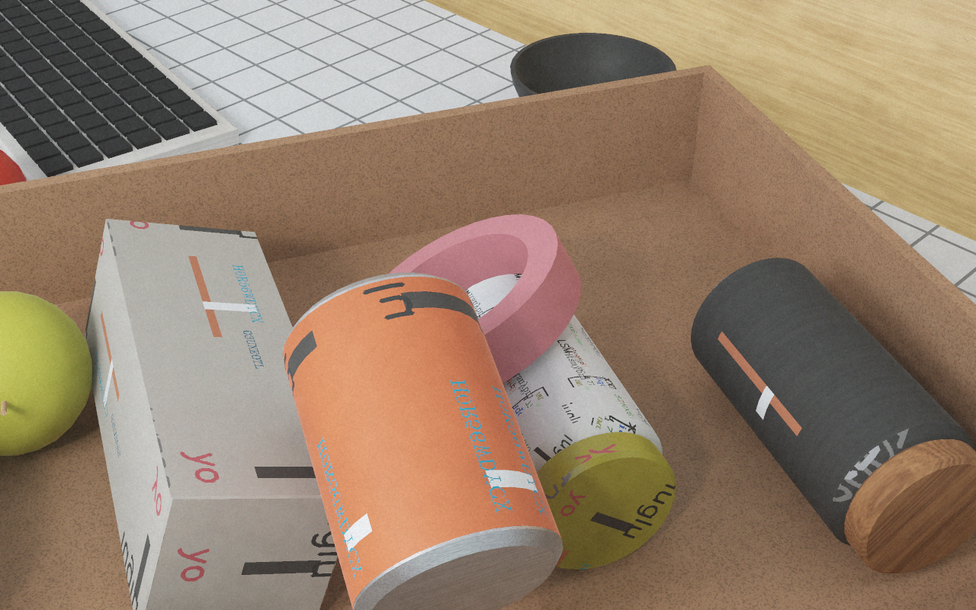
Say whether the box seen at (203, 424) is located less than 0.7 metres from the camera that shot this.
Yep.
What is the depth separation between the can seen at (418, 449) and the surface at (43, 131), the farther of the two? Roughly is fine.
0.39 metres.
I'm trying to figure out how much farther back the keyboard seen at (91, 94) is than the jar seen at (839, 415). Any idea? Roughly is fine.
0.32 metres.
Estimate how far from the lens the surface at (290, 409) is. Roughly is fine.
0.51 metres.
